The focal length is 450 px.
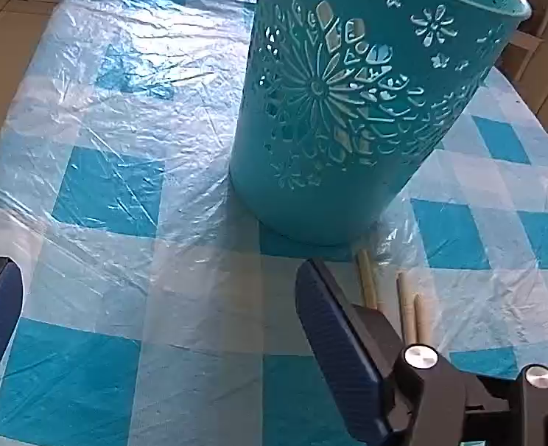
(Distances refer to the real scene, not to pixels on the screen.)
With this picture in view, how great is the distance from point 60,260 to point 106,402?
0.243 feet

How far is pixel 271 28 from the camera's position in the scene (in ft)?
0.586

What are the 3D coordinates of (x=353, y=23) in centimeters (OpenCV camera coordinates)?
(3.1, -6.8, 14.9)

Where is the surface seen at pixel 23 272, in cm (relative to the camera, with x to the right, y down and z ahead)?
(-11.5, 2.7, 18.8)

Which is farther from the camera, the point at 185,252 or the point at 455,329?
the point at 455,329

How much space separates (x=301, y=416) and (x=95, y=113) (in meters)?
0.213

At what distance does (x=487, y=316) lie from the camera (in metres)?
0.262

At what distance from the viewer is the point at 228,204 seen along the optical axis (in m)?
0.256

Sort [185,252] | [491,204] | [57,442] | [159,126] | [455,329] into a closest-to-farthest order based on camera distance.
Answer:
[57,442] → [185,252] → [455,329] → [159,126] → [491,204]

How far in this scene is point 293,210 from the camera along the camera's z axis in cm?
23.6

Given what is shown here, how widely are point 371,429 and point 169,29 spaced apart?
342 millimetres

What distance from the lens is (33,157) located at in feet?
0.749

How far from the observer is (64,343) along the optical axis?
6.98 inches

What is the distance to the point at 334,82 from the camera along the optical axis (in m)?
0.171

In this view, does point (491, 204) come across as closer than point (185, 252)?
No

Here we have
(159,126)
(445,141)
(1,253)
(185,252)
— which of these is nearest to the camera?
(1,253)

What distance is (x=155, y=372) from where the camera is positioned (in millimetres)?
185

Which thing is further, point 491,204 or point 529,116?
point 529,116

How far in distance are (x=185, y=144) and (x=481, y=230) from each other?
219mm

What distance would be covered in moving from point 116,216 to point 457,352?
206 millimetres

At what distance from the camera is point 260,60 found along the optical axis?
0.196 meters

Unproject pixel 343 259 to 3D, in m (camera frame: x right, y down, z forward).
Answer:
(0.040, 0.021, 0.257)
